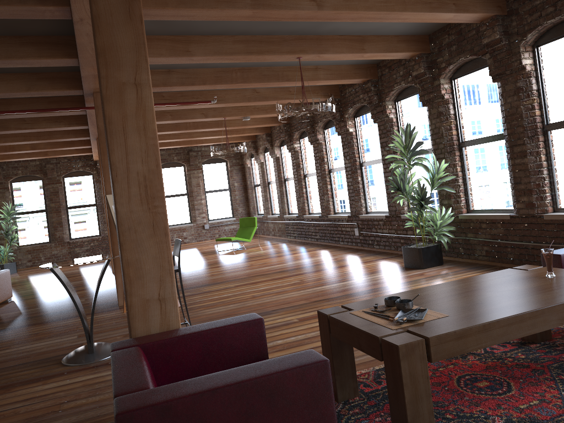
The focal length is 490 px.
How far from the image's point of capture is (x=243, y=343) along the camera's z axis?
9.24 feet

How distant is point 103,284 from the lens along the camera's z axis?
9.43m

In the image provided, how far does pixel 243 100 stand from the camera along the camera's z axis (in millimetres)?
9290

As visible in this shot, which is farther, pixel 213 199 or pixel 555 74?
pixel 213 199

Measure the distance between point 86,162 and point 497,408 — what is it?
588 inches

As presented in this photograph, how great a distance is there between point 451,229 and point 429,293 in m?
4.20

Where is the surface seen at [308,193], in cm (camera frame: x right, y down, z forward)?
(68, 11, 1263)

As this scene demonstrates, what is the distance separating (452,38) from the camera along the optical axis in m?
6.81

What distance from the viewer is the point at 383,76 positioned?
8477 mm

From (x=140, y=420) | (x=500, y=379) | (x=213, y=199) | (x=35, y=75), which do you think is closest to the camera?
(x=140, y=420)

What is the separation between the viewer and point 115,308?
22.6 feet

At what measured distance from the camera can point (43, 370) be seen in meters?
4.36

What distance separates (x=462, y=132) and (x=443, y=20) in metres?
1.94

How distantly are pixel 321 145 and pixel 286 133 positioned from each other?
1.68 meters

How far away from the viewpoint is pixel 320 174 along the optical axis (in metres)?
11.4

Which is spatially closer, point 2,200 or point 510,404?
point 510,404

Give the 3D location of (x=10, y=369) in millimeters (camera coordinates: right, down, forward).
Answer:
(-2518, 1676, 4519)

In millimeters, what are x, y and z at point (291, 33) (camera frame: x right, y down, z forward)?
(120, -2045, 6436)

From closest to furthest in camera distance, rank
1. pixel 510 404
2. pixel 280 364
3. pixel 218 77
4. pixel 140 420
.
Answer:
pixel 140 420 → pixel 280 364 → pixel 510 404 → pixel 218 77

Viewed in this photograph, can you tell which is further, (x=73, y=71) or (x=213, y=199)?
(x=213, y=199)

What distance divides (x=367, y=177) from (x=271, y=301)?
4.45 meters

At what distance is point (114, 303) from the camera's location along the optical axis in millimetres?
7279

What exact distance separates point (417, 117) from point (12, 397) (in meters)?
6.74
